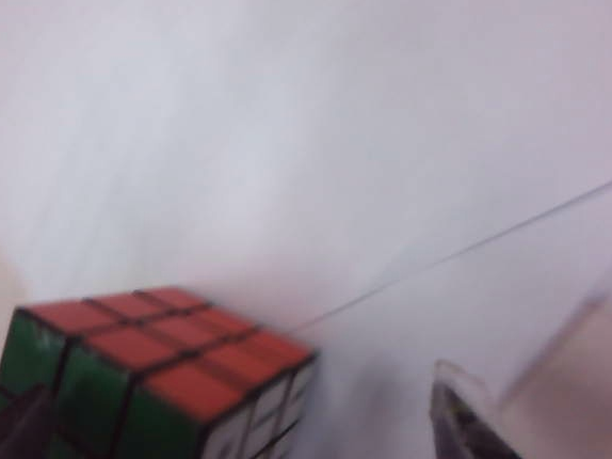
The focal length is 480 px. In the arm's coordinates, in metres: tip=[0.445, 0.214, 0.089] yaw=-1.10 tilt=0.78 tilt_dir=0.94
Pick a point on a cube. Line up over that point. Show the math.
Cube: at (156, 373)
Going straight down, the gripper lands at: (256, 383)
Error right in the picture: about -0.017 m
Error up in the picture: about 0.001 m
Picture right, in the arm's axes = (cos(yaw), sin(yaw)) = (cos(-1.10), sin(-1.10)) = (0.454, -0.891)
Picture up, in the arm's axes = (-sin(yaw), cos(yaw)) = (0.891, 0.454)
Move = error right * picture right + error up * picture up = -0.017 * (0.454, -0.891) + 0.001 * (0.891, 0.454) = (-0.007, 0.016) m
Goal = tip + move = (0.445, 0.214) + (-0.007, 0.016) = (0.438, 0.230) m
Length of the move = sqrt((-0.007)^2 + 0.016^2) = 0.017 m
Lined up before the move (within 0.02 m)? 0.017 < 0.02, so yes
